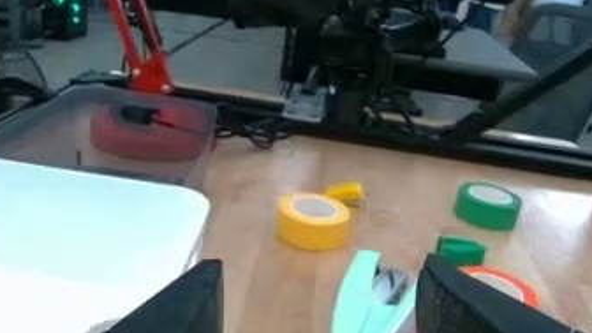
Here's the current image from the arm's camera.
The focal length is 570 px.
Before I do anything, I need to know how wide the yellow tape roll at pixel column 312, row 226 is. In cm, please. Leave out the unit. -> 6.0
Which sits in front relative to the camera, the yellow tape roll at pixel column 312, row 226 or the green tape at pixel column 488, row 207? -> yellow tape roll
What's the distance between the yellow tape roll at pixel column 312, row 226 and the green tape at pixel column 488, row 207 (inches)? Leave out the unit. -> 7.7
